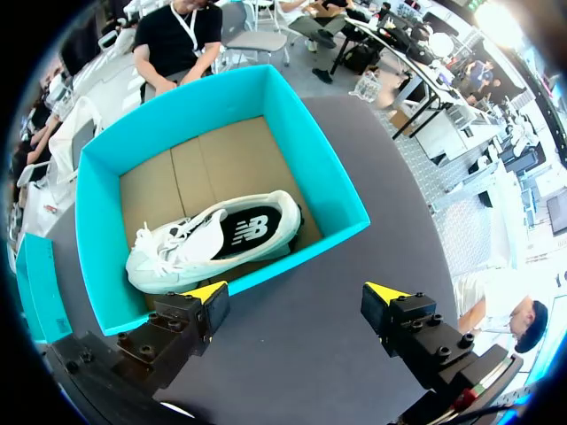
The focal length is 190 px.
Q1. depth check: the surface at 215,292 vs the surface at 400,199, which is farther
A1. surface at 400,199

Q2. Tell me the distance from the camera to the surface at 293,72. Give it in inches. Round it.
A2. 59

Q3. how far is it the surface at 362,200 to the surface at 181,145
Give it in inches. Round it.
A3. 15

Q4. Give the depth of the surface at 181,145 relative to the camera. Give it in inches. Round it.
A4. 12

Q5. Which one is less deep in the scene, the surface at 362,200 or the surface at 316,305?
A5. surface at 316,305

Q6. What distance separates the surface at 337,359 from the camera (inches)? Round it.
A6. 11

